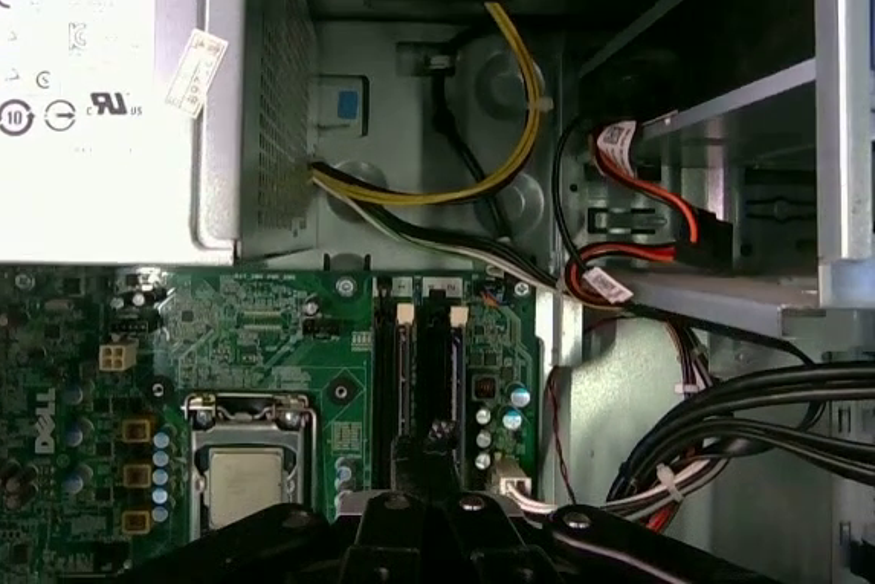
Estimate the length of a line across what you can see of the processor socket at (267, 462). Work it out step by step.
Physical span ≈ 4.9 cm
Endpoints: (191, 466), (311, 460)
Apparent span = √((311 − 191)² + (466 − 460)²) = 120 px
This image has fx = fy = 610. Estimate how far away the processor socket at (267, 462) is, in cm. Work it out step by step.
Depth = focal length × physical span ÷ apparent span = 610 × 4.9 ÷ 120 = 24.9 cm
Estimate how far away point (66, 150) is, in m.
0.109
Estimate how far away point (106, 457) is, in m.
0.247
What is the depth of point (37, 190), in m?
0.109
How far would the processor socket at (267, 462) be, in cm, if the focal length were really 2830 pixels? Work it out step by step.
Depth = focal length × physical span ÷ apparent span = 2830 × 4.9 ÷ 120 = 115.6 cm
